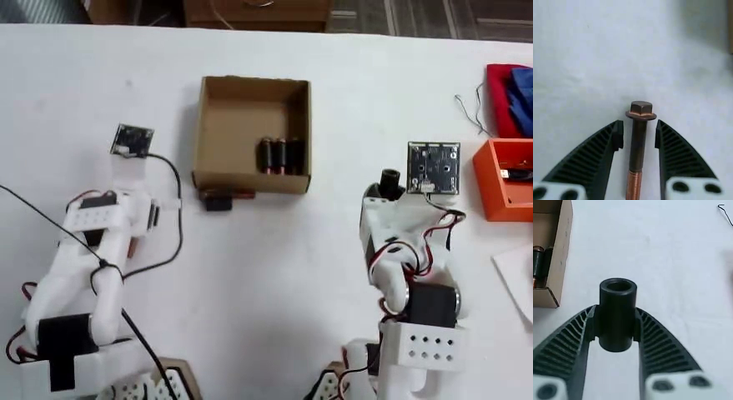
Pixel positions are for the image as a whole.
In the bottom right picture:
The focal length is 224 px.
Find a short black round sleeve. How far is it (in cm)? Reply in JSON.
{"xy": [617, 311], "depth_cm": 12.2}
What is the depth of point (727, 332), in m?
0.269
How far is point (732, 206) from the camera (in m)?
0.386
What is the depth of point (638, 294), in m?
0.285
